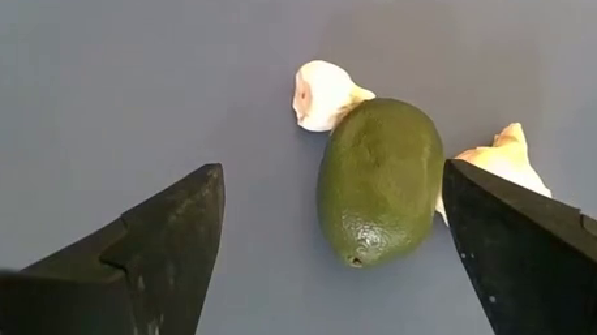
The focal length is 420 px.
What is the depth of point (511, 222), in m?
0.08
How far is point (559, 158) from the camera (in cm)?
20.5
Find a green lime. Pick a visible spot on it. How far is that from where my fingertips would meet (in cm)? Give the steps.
Where the fingertips would meet: pixel (331, 183), depth ≈ 10.9 cm
Green lime: pixel (379, 180), depth ≈ 15.5 cm
Forward = object depth − fingertip depth = 15.5 − 10.9 = 4.6 cm
Right of the fingertips ≈ 2.2 cm
Down from the fingertips ≈ 0.7 cm
Total distance = √(forward² + right² + down²) = √(4.6² + 2.2² + 0.7²) = 5.1 cm
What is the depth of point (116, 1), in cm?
25.6
